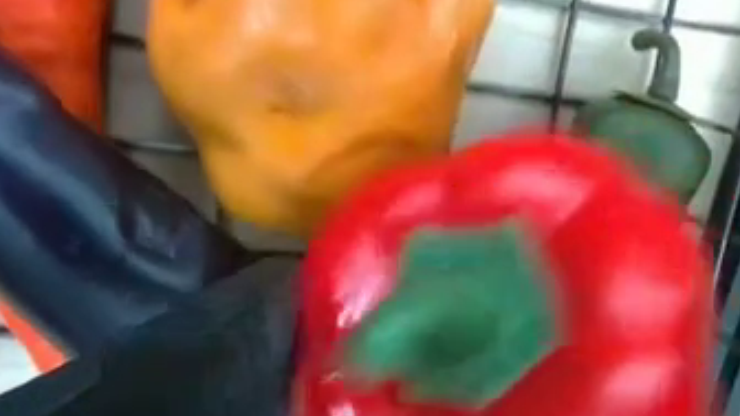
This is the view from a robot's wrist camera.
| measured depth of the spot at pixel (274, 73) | 133 mm |
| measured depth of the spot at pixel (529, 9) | 189 mm |
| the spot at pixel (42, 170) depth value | 135 mm |
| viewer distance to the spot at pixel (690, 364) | 104 mm |
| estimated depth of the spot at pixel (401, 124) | 140 mm |
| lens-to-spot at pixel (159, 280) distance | 141 mm |
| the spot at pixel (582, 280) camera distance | 107 mm |
